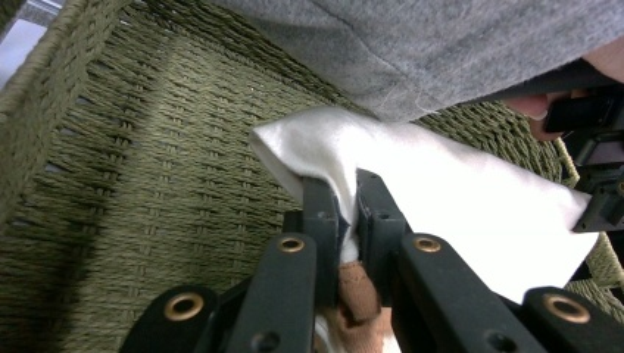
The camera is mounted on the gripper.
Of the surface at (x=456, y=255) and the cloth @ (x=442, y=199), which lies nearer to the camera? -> The surface at (x=456, y=255) is the nearer one.
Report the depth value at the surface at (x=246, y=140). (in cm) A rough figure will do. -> It's 24 centimeters away.
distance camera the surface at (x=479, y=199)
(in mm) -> Somewhere near 164 millimeters.
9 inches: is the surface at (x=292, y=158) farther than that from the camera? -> No
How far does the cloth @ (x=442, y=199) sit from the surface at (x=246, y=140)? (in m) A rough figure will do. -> Close to 0.14 meters.
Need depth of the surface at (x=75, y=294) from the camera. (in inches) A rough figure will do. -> That's 6 inches.
